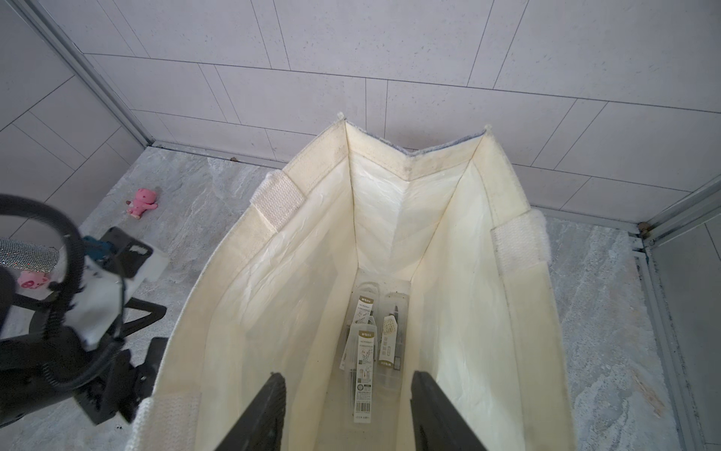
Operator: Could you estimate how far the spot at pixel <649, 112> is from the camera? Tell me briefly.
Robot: 34.2 cm from the camera.
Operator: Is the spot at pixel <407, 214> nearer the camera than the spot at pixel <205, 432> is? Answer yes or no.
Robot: no
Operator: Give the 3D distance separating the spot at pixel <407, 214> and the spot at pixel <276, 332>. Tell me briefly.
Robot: Best guess: 18.6 cm.
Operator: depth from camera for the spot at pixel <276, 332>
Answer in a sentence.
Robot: It's roughly 27.6 cm from the lens.
